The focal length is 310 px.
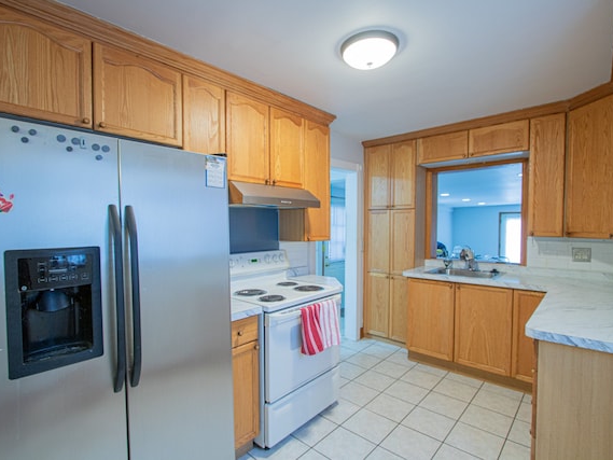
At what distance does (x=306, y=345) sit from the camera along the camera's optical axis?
2030mm

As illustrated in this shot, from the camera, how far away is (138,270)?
50.5 inches

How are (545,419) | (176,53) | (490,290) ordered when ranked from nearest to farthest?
(545,419) → (176,53) → (490,290)

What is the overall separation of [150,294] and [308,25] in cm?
150

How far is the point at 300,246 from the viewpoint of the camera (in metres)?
3.02

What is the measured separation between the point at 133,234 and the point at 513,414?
2867mm

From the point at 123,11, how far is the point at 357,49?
3.82 feet

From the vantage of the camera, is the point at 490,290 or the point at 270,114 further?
the point at 490,290

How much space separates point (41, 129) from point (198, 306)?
0.95 metres

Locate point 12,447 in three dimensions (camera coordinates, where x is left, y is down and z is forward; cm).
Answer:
(100, 74, 102)

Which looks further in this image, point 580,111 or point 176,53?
point 580,111

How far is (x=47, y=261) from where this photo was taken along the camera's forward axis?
1.10m

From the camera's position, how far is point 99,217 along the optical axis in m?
1.21

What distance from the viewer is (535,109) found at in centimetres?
273

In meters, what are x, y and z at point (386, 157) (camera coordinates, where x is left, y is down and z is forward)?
(-0.93, -0.84, 3.65)

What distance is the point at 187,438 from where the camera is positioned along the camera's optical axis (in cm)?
149

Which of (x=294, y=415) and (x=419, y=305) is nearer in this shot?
(x=294, y=415)

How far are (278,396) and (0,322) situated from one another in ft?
4.81

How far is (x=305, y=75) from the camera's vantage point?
2.11 metres

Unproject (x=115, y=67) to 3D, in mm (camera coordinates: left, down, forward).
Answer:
(989, -842, 1574)

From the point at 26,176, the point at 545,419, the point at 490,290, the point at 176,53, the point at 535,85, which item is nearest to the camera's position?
the point at 26,176

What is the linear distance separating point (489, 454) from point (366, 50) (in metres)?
2.50

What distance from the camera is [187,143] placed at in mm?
1865
